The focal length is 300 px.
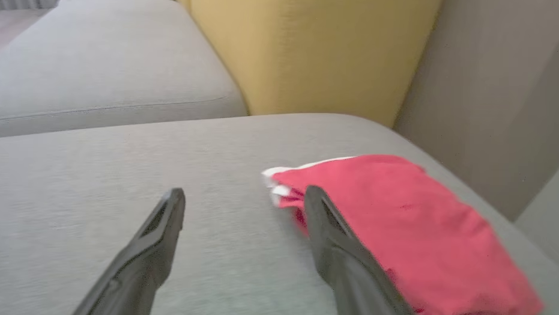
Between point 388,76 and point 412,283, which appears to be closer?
point 412,283

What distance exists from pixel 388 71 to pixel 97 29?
74.1 cm

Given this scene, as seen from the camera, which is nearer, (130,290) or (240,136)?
(130,290)

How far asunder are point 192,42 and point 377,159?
2.168 ft

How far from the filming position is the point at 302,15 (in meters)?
0.48

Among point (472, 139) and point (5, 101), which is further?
point (472, 139)

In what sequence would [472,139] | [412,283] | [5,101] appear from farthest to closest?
[472,139] > [5,101] > [412,283]

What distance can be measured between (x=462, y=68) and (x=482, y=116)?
0.09 metres

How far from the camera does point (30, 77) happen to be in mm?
493

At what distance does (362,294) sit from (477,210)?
1.026ft

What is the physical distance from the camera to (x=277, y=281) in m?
0.20

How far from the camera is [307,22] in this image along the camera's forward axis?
485 millimetres

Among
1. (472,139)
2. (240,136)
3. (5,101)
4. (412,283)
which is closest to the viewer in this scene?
(412,283)

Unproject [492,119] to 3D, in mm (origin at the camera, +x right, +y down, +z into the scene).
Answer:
(345, -61, 528)

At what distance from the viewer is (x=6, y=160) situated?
0.27m

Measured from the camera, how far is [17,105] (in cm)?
44.1

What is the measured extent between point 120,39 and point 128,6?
1.671 feet

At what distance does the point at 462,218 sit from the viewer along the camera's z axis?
24.3 centimetres

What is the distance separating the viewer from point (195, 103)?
21.42 inches

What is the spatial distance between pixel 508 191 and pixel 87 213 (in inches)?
25.05

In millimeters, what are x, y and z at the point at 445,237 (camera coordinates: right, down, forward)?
(119, 58, 225)

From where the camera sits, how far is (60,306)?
164 millimetres

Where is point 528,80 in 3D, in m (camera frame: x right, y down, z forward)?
(0.361, -0.111, 0.474)
